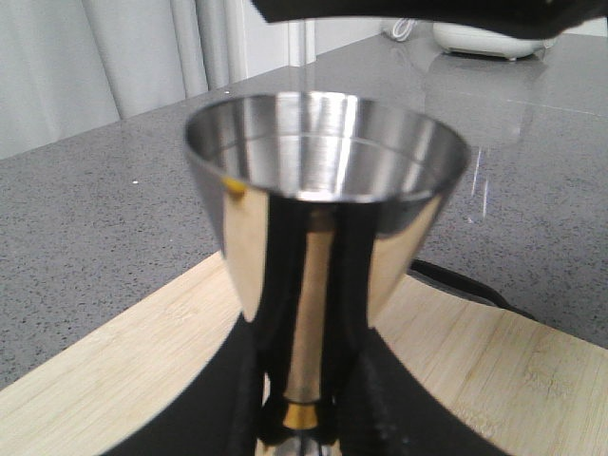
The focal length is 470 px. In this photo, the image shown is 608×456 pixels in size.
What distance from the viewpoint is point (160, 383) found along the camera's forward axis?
0.232m

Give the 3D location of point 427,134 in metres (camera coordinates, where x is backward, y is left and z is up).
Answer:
(-0.099, -0.026, 0.016)

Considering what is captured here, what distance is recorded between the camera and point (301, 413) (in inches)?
3.49

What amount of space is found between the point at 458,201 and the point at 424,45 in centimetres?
67.5

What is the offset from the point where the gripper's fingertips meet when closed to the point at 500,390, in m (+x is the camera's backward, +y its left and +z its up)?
(-0.109, -0.094, -0.054)

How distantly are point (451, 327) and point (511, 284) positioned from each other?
8.5 centimetres

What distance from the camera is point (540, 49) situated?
87.3 centimetres

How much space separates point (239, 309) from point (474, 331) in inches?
5.23

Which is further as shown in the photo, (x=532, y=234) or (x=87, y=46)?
(x=87, y=46)

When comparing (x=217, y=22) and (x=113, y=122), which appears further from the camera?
(x=217, y=22)

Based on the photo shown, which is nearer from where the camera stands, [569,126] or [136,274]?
[136,274]

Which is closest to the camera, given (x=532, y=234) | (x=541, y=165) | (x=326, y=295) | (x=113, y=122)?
(x=326, y=295)

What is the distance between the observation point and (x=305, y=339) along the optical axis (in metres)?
0.078

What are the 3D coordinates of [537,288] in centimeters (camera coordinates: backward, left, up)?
(-31.7, -15.6, -5.3)

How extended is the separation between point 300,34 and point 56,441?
0.763 m

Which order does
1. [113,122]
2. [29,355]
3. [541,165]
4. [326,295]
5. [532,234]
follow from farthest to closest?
[113,122] > [541,165] > [532,234] > [29,355] > [326,295]

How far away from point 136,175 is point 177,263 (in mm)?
166

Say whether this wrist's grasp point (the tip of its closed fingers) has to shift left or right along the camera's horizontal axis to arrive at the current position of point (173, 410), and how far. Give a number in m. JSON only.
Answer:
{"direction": "left", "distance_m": 0.018}

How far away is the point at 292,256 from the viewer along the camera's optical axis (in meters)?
0.066

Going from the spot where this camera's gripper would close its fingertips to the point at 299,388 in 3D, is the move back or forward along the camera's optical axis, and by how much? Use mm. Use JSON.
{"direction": "back", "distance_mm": 31}

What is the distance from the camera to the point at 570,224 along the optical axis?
386mm

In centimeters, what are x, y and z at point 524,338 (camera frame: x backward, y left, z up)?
(-25.4, -11.8, -7.0)

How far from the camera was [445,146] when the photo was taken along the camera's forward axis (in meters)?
0.094

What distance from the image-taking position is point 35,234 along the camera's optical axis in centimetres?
38.0

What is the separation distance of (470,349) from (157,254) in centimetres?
22.9

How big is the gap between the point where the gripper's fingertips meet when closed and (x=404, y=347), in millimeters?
149

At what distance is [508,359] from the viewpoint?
242mm
